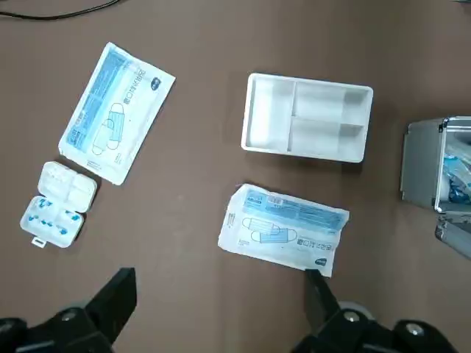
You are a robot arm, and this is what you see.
**Question:** width of the white compartment tray seen at (296, 117)? Answer in cm.
**Answer:** 14.4 cm

**Question:** length the white compartment tray seen at (296, 117) please
Answer in cm.
**Answer:** 23.6 cm

